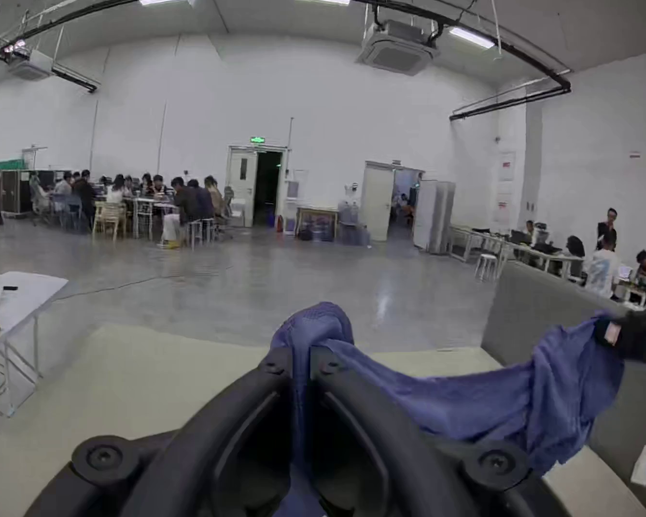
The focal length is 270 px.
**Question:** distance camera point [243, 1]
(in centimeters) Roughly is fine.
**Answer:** 405 cm

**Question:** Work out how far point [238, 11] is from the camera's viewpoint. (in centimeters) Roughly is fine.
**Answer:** 447 cm

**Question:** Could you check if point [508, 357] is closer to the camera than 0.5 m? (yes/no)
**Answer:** no

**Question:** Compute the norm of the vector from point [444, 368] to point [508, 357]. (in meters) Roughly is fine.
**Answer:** 0.35 m

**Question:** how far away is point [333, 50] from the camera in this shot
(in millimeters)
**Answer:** 5994 mm

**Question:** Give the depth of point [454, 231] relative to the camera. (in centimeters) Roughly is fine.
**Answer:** 713 cm

